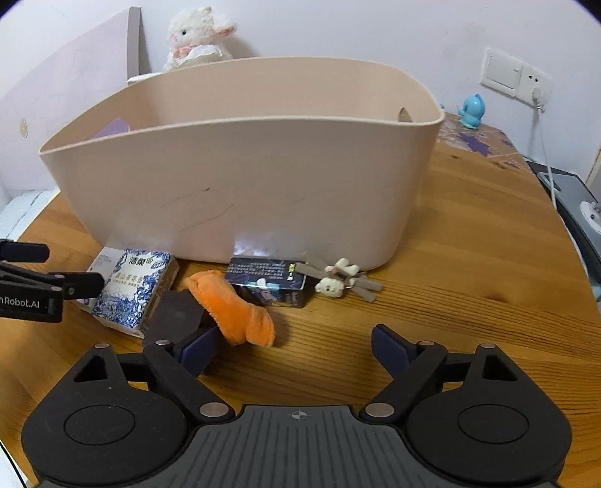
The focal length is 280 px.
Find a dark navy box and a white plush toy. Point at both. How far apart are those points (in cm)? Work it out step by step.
Dark navy box: pixel (261, 280), depth: about 17.3 cm
White plush toy: pixel (197, 33), depth: about 37.7 cm
Difference across the image: about 48.6 cm
Depth difference = 37.7 - 17.3 = 20.4 cm
Total distance = sqrt(difference across the image^2 + depth difference^2) = sqrt(48.6^2 + 20.4^2) = 52.7 cm
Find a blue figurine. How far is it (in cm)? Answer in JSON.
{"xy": [472, 110], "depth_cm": 39.1}
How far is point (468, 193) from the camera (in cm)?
27.4
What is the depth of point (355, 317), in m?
0.181
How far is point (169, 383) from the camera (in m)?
0.066
